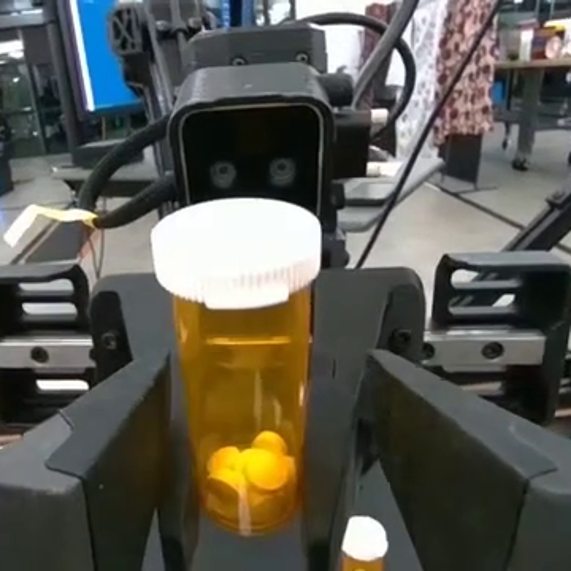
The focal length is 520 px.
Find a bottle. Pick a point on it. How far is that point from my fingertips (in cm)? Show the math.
Where the fingertips would meet: at (264, 380), depth ~ 11.0 cm
Bottle: at (235, 245), depth ~ 8.3 cm
Ahead = object depth - fingertip depth = 8.3 - 11.0 = -2.7 cm
Right of the fingertips ~ -0.7 cm
Down from the fingertips ~ -2.6 cm
Total distance = sqrt(ahead**2 + right**2 + down**2) = sqrt((-2.7)**2 + (-0.7)**2 + (-2.6)**2) = 3.8 cm
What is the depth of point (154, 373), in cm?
9.2
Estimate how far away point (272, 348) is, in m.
0.082
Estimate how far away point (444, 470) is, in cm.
7.4
